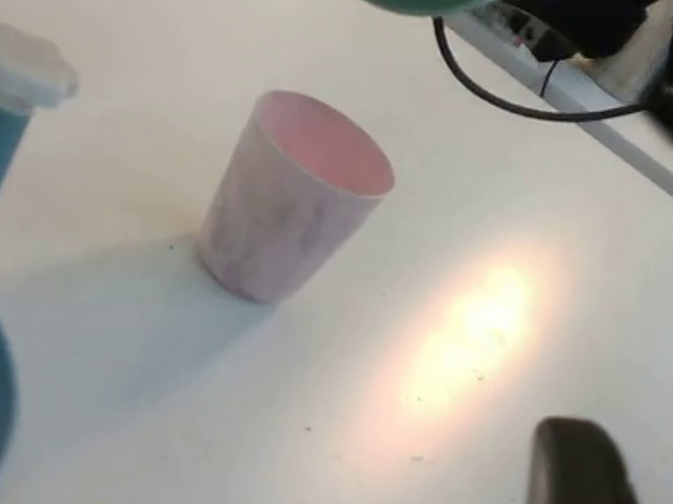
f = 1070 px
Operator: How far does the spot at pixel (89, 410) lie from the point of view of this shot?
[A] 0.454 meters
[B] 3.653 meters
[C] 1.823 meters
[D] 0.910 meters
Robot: A
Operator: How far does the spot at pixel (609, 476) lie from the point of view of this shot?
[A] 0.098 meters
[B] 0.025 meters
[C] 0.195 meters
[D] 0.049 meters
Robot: A
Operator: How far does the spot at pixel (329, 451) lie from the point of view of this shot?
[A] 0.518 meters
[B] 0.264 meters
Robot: A
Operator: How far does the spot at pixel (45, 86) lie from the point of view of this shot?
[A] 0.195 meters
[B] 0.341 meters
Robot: B
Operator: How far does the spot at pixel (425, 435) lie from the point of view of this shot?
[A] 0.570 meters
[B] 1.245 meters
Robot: A
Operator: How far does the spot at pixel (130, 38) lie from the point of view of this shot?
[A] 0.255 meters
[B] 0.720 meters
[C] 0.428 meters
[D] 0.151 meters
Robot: B
